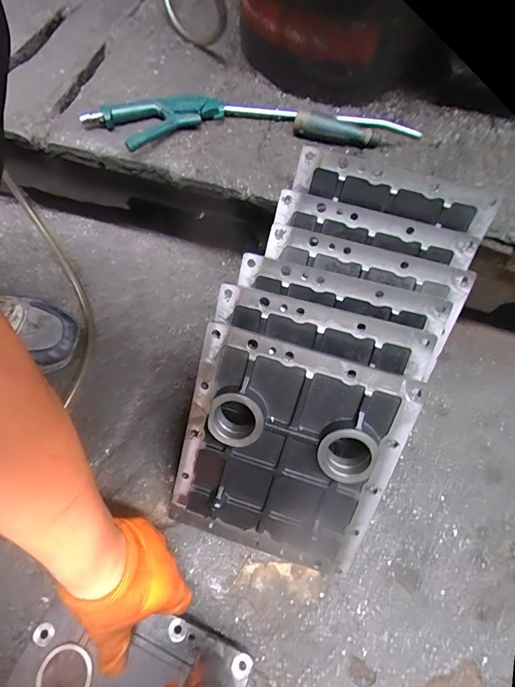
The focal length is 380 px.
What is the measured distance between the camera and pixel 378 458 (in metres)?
0.362

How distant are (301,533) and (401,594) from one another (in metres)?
0.139

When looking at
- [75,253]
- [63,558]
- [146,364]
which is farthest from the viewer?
[75,253]

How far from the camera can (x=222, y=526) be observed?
1.431 feet

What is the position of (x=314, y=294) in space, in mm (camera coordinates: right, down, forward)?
(58, -50, 385)

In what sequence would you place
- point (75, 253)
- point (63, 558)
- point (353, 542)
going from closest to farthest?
point (63, 558)
point (353, 542)
point (75, 253)

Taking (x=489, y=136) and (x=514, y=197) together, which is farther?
(x=489, y=136)

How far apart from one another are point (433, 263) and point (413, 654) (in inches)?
16.37

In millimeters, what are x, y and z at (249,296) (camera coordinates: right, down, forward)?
(-8, -47, 380)

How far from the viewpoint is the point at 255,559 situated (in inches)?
17.34

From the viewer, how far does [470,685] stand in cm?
39.9

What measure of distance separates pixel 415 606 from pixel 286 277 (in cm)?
39.4

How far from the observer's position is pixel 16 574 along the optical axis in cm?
42.0

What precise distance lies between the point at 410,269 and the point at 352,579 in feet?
1.147

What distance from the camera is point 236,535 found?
1.441 ft

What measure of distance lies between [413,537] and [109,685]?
357mm

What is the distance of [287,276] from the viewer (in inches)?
15.42

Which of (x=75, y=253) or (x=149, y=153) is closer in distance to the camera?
(x=149, y=153)

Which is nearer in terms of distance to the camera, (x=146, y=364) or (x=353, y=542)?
(x=353, y=542)

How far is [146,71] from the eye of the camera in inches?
21.03

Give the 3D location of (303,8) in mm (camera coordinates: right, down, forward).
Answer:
(51, -377, 426)

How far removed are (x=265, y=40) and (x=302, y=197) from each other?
0.802 feet

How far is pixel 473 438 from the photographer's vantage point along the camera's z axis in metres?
0.490
